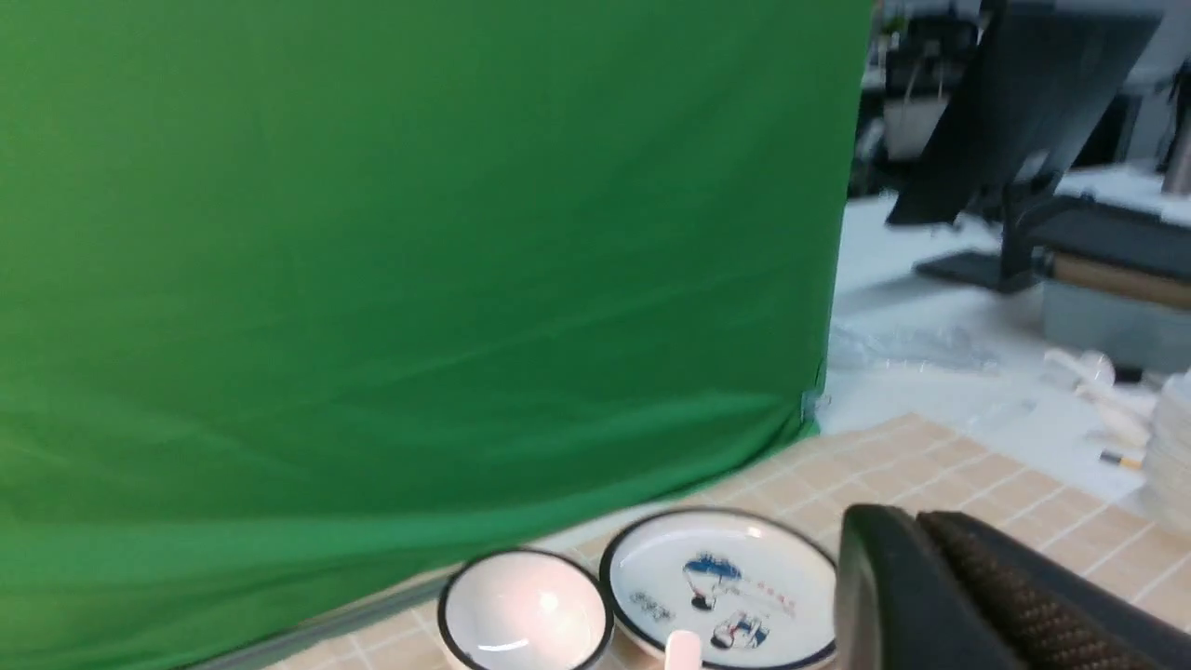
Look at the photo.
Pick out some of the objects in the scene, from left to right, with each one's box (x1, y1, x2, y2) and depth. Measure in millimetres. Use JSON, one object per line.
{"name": "green cloth", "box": [0, 0, 868, 670], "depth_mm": 535}
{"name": "white bowl", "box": [437, 549, 612, 670], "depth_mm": 573}
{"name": "white plate", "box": [599, 508, 836, 670], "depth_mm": 642}
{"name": "clear plastic bag", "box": [828, 322, 999, 372], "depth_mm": 1116}
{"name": "black monitor", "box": [887, 4, 1161, 293], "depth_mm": 1237}
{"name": "gray storage box", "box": [1043, 279, 1191, 373], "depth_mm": 1073}

